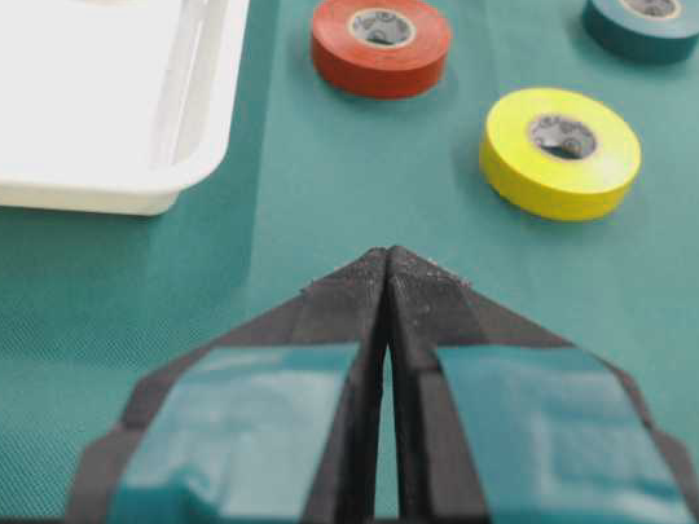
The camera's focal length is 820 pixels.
Q1. Where along the depth axis is the spot at (654, 152), counting from the camera (inches)? Leave out the unit.
A1. 16.2

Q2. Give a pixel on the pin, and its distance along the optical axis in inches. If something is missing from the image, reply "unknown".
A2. unknown

Q3. Please tell me the depth of the teal roll as seen from the camera. (in inches) Leave out the unit. If something is missing from the image, reply "unknown".
A3. 18.3

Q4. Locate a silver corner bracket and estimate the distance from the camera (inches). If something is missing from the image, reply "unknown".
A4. unknown

Q5. Is the spot at (620, 185) at a shallower depth than the spot at (465, 315)?
A5. no

